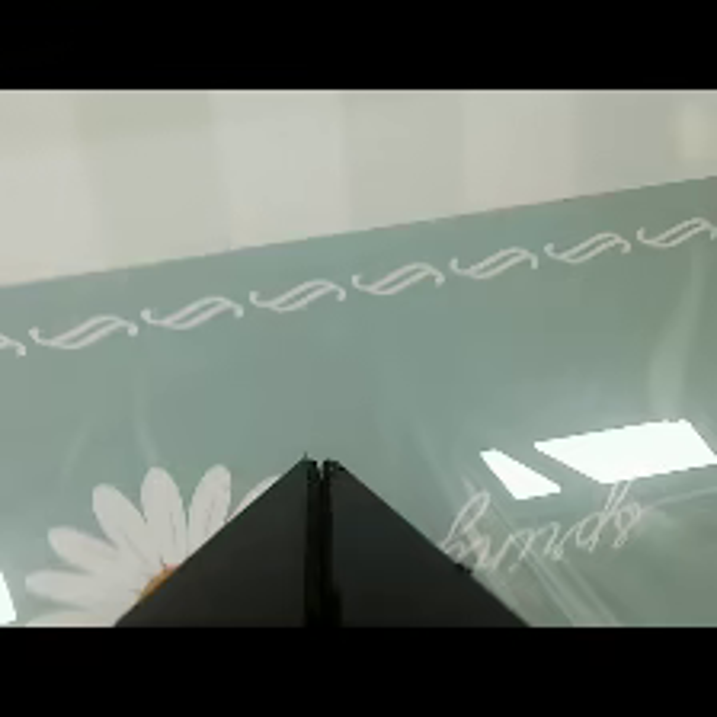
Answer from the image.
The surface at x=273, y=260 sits 254 millimeters from the camera.
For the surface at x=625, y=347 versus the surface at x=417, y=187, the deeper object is the surface at x=625, y=347.
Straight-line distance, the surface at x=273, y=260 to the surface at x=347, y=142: 45 millimeters.
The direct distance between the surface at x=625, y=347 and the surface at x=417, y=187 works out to 107 millimeters.
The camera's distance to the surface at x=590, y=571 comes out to 332 millimeters.
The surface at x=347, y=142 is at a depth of 245 millimeters.
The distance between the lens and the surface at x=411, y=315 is 272 millimeters.
